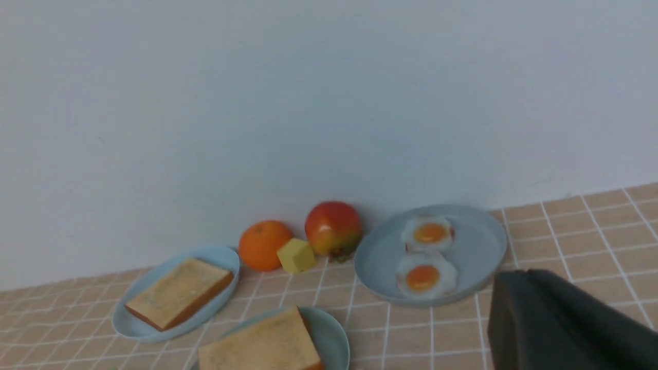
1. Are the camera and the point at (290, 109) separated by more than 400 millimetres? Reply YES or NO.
YES
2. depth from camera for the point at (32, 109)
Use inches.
25.5 inches
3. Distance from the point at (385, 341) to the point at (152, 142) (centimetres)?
41.0 centimetres
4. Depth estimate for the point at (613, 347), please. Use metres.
0.082 metres
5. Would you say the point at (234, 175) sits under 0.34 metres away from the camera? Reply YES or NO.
NO
